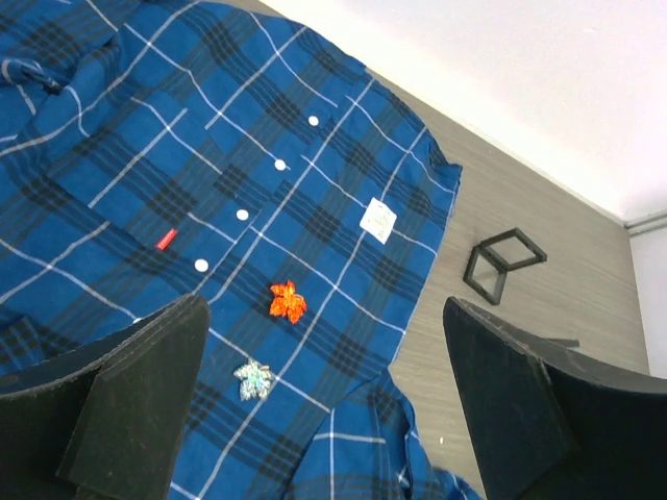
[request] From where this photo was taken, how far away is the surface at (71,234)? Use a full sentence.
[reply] Seen from the camera, the surface at (71,234) lies at a depth of 14.0 inches.
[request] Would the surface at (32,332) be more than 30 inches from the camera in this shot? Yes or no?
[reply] No
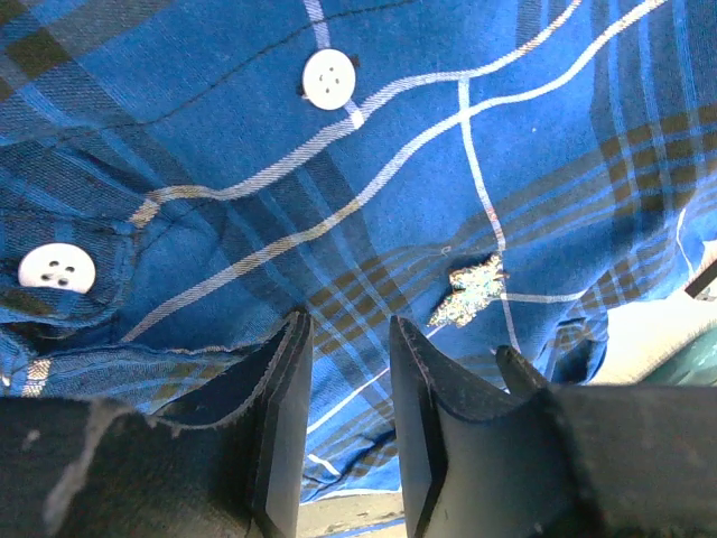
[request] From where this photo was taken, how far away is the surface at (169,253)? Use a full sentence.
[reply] Seen from the camera, the surface at (169,253) lies at a depth of 4.1 inches.
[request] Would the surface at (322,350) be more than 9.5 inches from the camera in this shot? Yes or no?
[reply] No
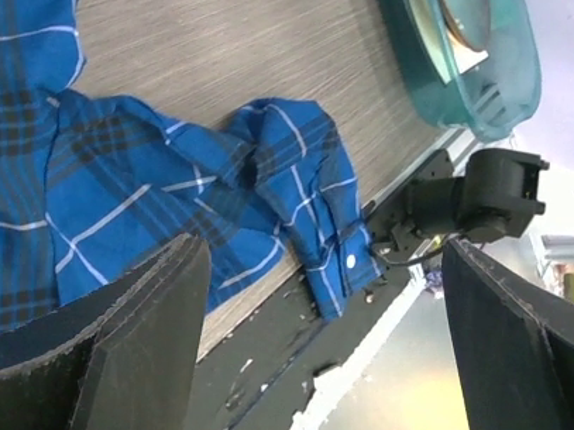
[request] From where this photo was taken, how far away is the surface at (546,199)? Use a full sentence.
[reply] Seen from the camera, the surface at (546,199) lies at a depth of 19.8 inches.
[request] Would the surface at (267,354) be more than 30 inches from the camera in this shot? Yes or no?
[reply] No
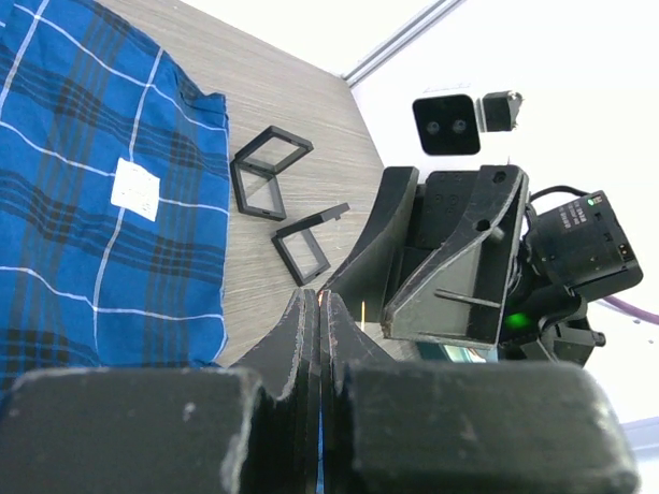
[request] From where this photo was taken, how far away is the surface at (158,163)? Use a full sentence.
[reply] Seen from the camera, the surface at (158,163) lies at a depth of 16.4 inches.
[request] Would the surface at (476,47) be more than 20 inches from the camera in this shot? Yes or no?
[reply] Yes
